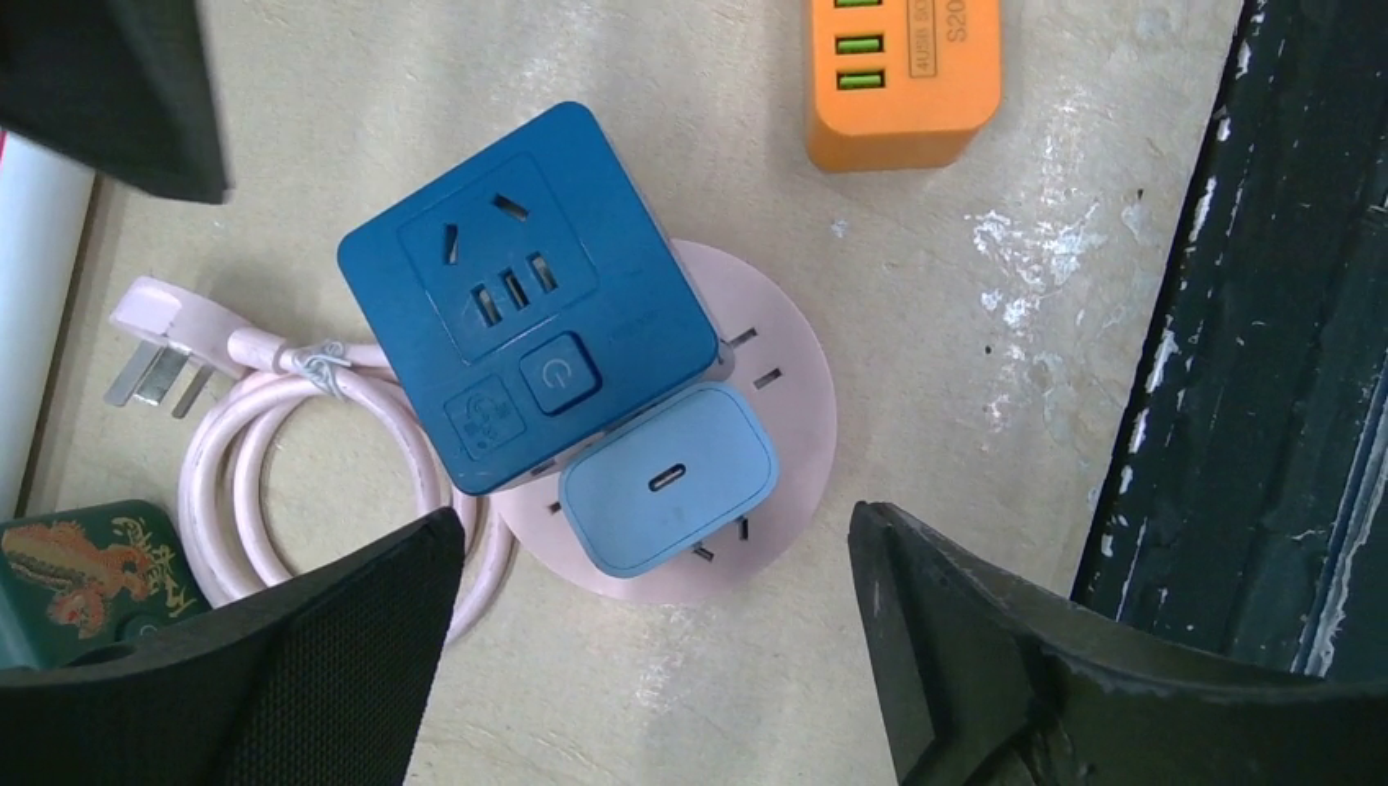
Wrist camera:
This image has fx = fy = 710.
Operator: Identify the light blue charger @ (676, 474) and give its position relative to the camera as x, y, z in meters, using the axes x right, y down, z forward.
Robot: (-0.006, 0.015, 0.139)
